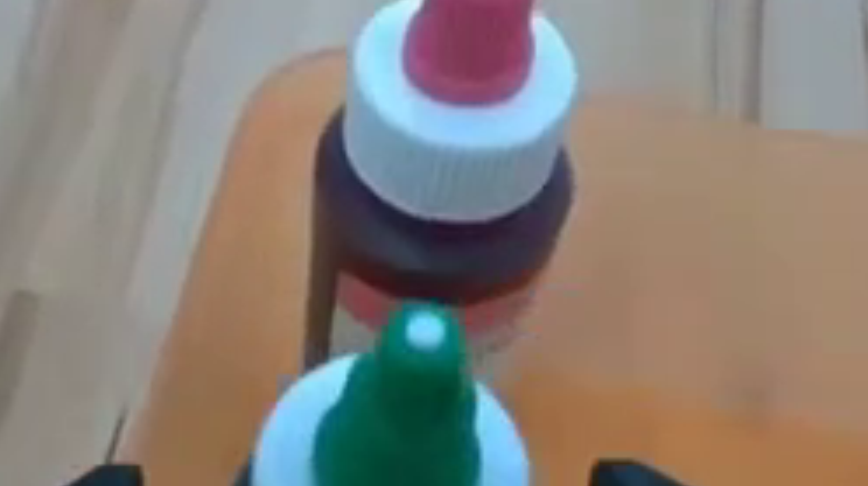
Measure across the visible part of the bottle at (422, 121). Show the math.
Real size ~ 2.7 cm
Opposite edges: (338, 116), (562, 130)
Size in pixels = sqrt((562 - 338)**2 + (130 - 116)**2) = 224 px
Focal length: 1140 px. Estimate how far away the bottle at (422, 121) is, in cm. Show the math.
Depth = focal length * real size / size in pixels = 1140 * 2.7 / 224 = 13.7 cm
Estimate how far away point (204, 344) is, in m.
0.226
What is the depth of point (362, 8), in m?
0.277
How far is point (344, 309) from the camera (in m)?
0.160
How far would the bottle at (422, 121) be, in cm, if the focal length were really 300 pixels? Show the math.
Depth = focal length * real size / size in pixels = 300 * 2.7 / 224 = 3.6 cm
